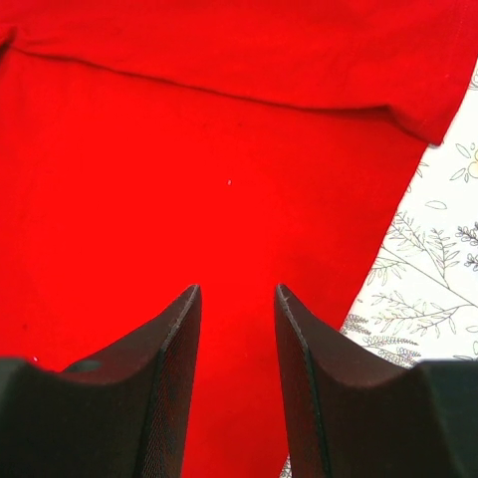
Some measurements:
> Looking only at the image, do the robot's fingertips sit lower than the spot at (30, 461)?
no
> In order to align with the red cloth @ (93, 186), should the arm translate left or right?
left
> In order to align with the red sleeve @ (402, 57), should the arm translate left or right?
right
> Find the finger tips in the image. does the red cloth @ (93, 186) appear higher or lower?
higher
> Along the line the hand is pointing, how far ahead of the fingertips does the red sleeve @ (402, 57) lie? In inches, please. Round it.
6 inches
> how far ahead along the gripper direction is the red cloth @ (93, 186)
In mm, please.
142 millimetres
